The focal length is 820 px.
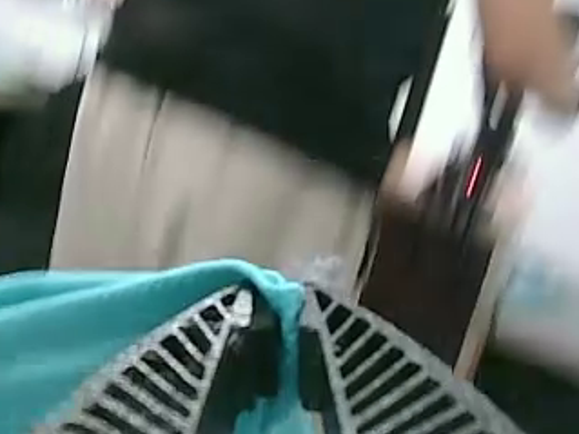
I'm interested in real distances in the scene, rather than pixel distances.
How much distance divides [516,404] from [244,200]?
92.2 centimetres

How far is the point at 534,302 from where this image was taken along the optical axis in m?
1.511

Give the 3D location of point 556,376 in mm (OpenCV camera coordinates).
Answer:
(458, 273, 1425)

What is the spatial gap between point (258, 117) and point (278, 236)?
0.105 m

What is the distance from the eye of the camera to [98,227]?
2.470 ft

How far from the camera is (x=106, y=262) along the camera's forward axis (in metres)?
0.756

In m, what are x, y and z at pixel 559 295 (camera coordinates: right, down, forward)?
(0.520, 0.150, 1.583)

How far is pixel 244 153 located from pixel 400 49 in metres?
0.162

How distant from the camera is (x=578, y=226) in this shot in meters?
1.702

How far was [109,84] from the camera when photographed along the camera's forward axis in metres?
0.731

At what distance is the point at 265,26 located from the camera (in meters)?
0.677

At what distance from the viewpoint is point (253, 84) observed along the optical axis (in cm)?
68.8

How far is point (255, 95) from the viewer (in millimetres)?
689

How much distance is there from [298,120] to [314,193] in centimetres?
6.5

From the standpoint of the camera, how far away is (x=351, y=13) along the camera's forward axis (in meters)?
0.672

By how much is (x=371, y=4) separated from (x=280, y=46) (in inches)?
3.29

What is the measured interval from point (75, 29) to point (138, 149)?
1.094 metres

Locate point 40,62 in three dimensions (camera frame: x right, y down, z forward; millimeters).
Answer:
(-489, -305, 1631)
